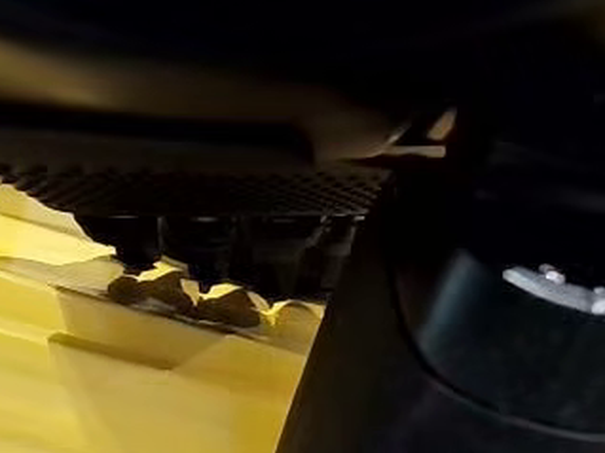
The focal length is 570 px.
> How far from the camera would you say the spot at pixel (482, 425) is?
Maybe 0.067 m.
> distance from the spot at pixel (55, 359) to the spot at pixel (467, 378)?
Straight line: 0.074 m.
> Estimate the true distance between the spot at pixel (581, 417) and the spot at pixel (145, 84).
Roughly 0.060 m in a straight line.
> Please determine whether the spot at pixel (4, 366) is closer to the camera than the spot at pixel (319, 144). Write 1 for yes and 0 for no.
0
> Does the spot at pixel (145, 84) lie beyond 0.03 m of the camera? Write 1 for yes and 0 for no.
1
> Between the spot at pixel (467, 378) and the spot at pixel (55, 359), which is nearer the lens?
Closer: the spot at pixel (467, 378)
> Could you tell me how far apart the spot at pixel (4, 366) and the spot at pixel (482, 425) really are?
They're about 0.084 m apart.
